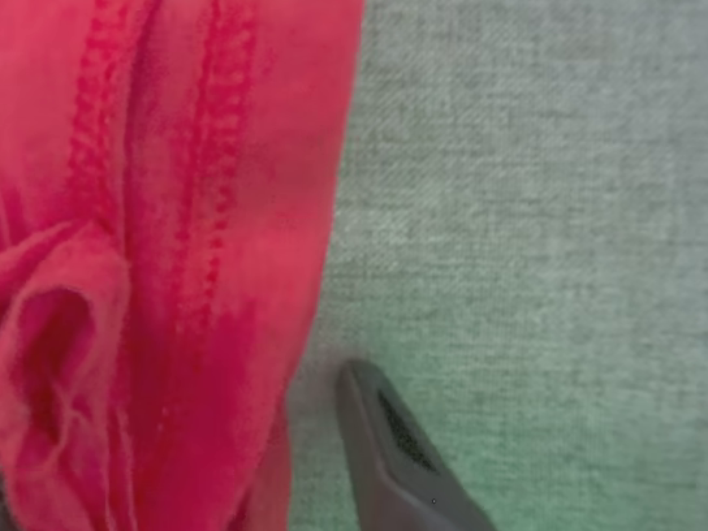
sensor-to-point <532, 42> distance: 10.2 centimetres
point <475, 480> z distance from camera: 9.9 centimetres
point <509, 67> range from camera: 10.1 centimetres
